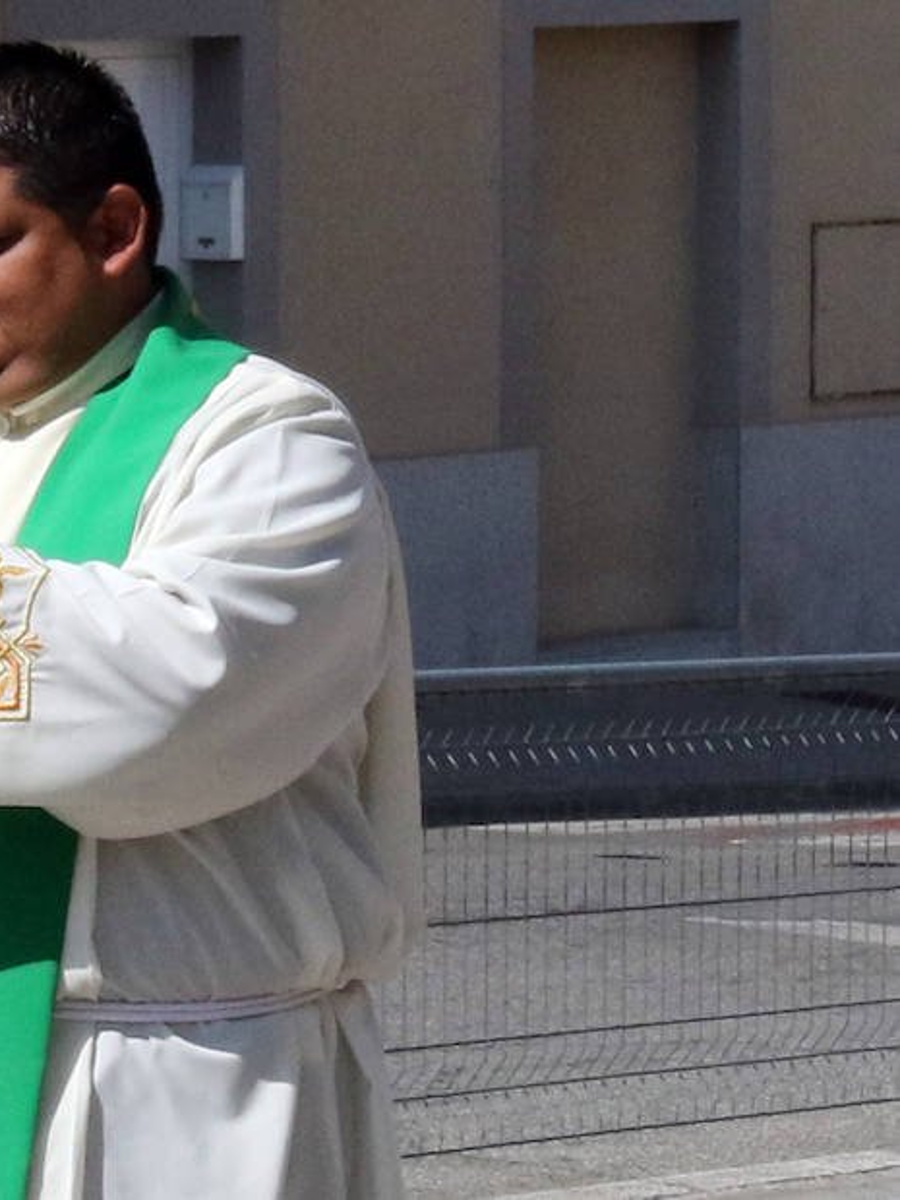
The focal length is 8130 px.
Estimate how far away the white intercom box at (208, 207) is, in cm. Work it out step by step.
Edge pixels: (212, 164), (212, 262)
Actual size ~ 36.3 cm
Size in the image = 262 - 164 = 98 px
Distance from the camera = focal length * actual size / size in the image = 8130 * 36.3 / 98 = 3011.4 cm
